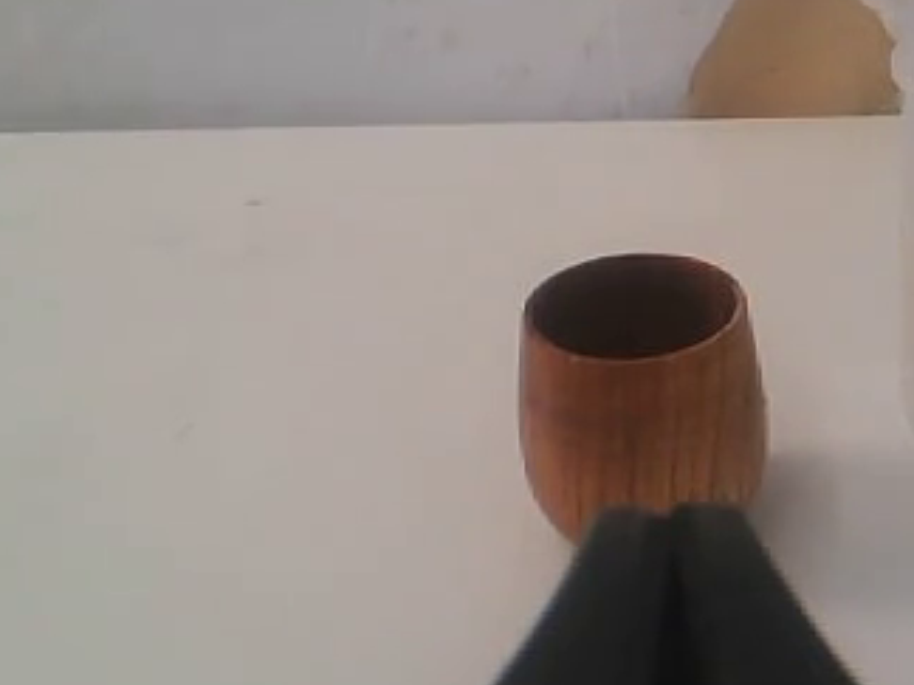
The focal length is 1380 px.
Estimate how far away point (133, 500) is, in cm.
46.4
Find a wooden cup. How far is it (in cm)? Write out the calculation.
Pixel: (641, 393)
Opposite edges: (520, 413), (758, 368)
Span in pixels = √((758 - 520)² + (413 - 368)²) = 242 px
Actual span ≈ 6.9 cm
Distance from the camera = focal length · actual span / span in pixels = 1380 · 6.9 / 242 = 39.3 cm
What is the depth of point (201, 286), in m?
0.599
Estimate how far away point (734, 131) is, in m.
0.725
